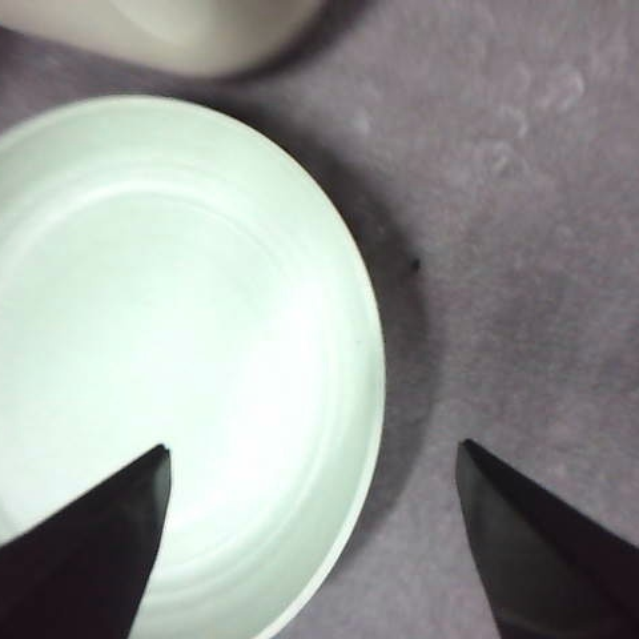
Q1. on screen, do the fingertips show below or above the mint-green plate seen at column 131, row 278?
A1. below

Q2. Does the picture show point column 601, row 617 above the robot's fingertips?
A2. no

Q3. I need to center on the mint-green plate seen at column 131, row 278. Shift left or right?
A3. left

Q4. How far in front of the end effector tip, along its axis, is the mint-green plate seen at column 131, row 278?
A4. 117 mm

